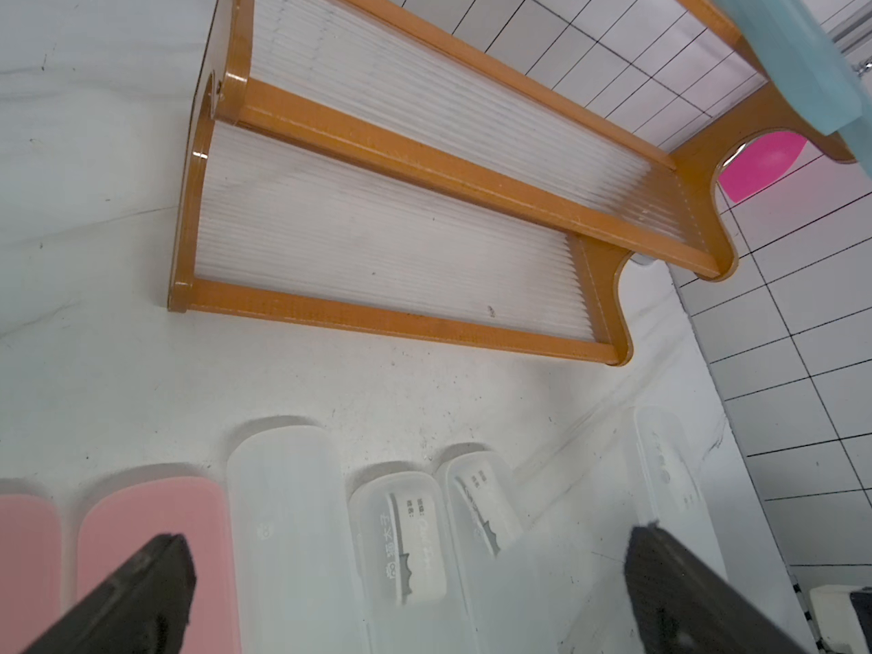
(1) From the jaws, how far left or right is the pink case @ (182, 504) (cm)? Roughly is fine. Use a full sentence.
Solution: The left-right offset of the pink case @ (182, 504) with respect to the end effector is 12 cm left.
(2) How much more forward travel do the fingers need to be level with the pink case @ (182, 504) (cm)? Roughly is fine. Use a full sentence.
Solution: The pink case @ (182, 504) lies ahead of the gripper tips, along the gripper axis, by 12 cm.
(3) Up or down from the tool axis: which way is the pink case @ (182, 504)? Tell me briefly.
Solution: You'd move down.
